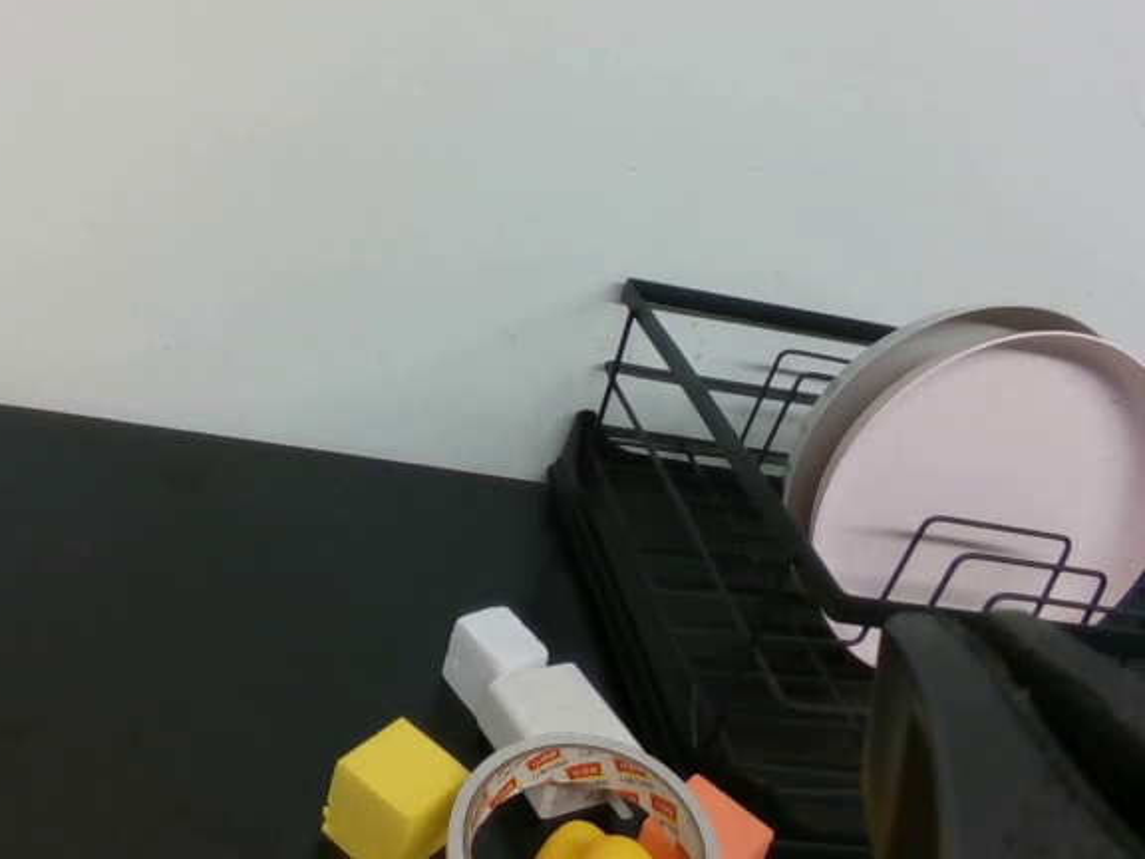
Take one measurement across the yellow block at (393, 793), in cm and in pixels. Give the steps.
Physical size ≈ 4.3 cm
Edge pixels: (335, 774), (450, 813)
Size in the image = sqrt((450 - 335)^2 + (813 - 774)^2) = 121 px
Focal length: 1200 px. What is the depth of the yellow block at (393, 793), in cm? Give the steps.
Depth = focal length * physical size / size in the image = 1200 * 4.3 / 121 = 42.6 cm
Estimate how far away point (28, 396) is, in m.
0.669
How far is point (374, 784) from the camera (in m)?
0.424
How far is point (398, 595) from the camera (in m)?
0.591
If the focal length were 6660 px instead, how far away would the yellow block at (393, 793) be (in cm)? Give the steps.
Depth = focal length * physical size / size in the image = 6660 * 4.3 / 121 = 236.7 cm
